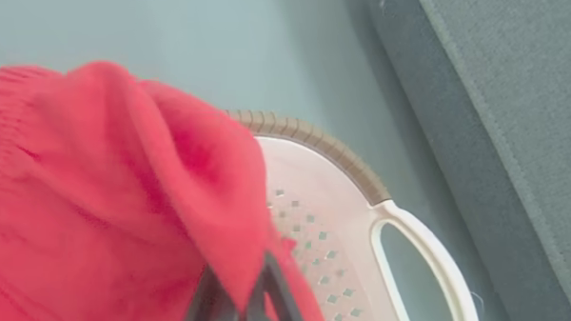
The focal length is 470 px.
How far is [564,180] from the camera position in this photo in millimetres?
350

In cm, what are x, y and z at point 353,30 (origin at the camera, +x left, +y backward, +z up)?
(-8.1, -58.2, 15.2)

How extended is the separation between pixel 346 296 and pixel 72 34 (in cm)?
31.5

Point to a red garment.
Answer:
[41,295]

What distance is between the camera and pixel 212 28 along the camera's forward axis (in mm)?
480

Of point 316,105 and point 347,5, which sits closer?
point 316,105

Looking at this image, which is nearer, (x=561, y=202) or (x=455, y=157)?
(x=561, y=202)

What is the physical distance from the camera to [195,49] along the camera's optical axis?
45.6 centimetres

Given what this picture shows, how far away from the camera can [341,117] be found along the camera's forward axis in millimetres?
503

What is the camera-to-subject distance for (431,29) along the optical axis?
43.8 centimetres

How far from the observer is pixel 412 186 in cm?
49.9

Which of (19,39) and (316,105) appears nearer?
(19,39)

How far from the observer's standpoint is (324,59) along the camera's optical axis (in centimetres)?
53.4

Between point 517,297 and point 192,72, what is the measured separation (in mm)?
352

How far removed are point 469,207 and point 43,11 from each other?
0.41 metres

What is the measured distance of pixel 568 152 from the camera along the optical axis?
347mm

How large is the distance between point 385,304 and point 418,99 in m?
0.28

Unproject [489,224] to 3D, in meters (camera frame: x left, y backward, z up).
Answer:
(-0.180, -0.415, -0.057)
